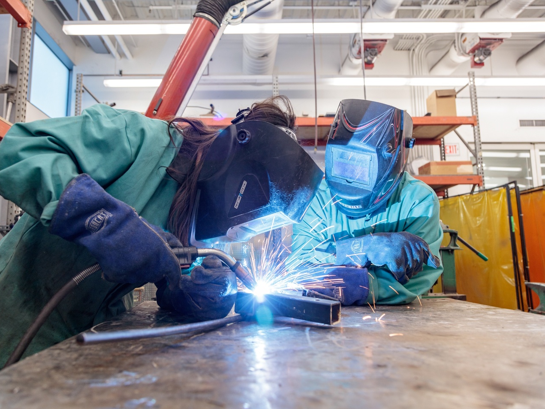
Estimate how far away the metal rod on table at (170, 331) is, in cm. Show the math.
Endpoints: (76, 340), (240, 320)
Real size ≈ 30.9 cm
Size in the image = √((240 − 76)² + (340 − 320)²) = 165 px
Focal length ≈ 370 px
Distance from the camera = focal length × real size ÷ size in the image = 370 × 30.9 ÷ 165 = 69.3 cm
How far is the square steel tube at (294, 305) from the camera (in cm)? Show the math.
Endpoints: (235, 302), (340, 312)
Real size ≈ 26.1 cm
Size in the image = √((340 − 235)² + (312 − 302)²) = 105 px
Distance from the camera = focal length × real size ÷ size in the image = 370 × 26.1 ÷ 105 = 92.0 cm
